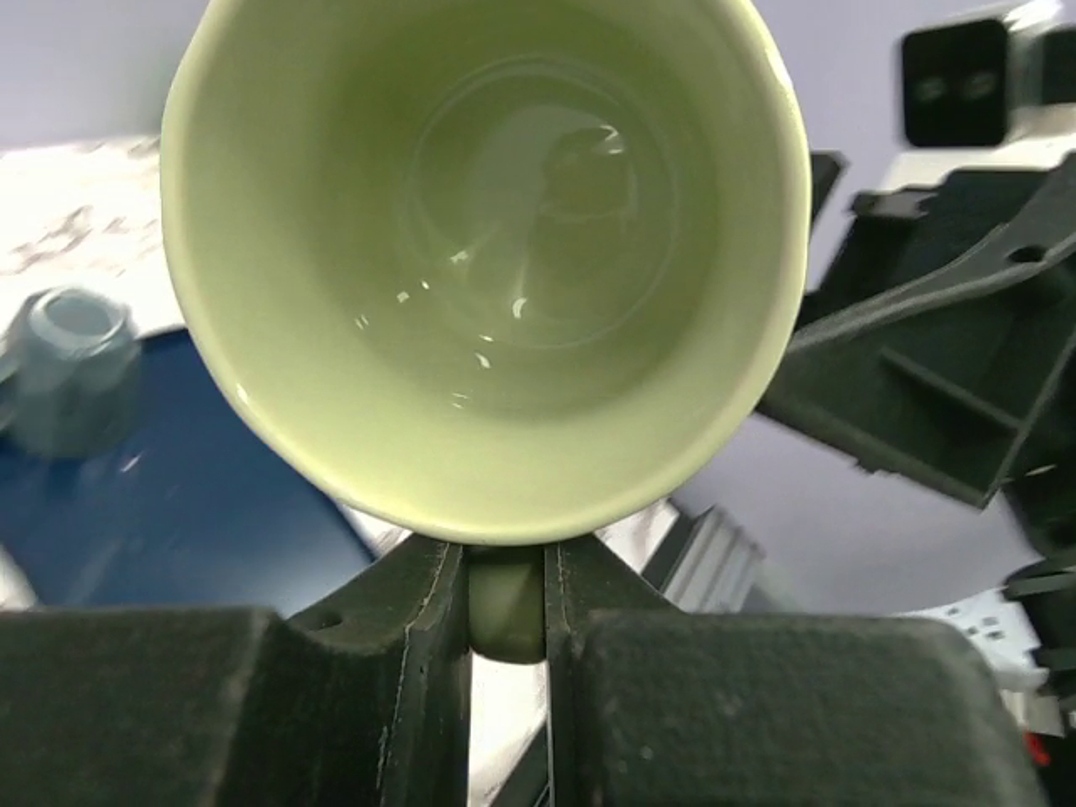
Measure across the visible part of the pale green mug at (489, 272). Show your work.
True span ~ 9.5 cm
Edges: (172, 272), (804, 272)
Span in the image = 804 - 172 = 632 px
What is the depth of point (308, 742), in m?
0.045
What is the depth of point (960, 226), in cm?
20.7
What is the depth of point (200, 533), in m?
0.499
